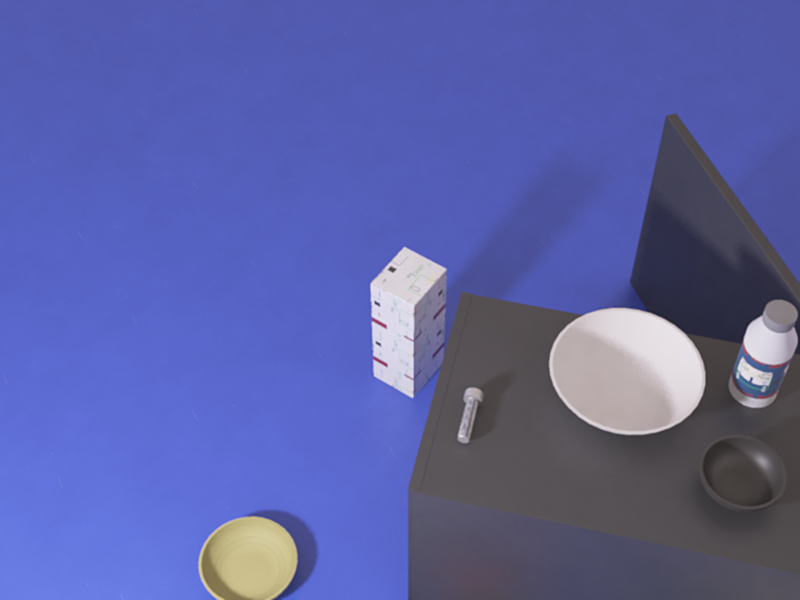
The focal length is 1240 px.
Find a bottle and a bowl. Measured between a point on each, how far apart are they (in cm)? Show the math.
Bottle: pixel (765, 355), depth ≈ 118.3 cm
Bowl: pixel (247, 560), depth ≈ 149.5 cm
Offset across the image ≈ 59.1 cm
Depth offset = 149.5 - 118.3 = 31.2 cm
Distance = √(offset across the image² + depth offset²) = √(59.1² + 31.2²) = 66.8 cm
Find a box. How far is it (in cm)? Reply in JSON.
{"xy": [408, 321], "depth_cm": 152.3}
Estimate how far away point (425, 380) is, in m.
1.655
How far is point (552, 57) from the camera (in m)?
2.076
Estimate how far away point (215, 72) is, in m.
2.057
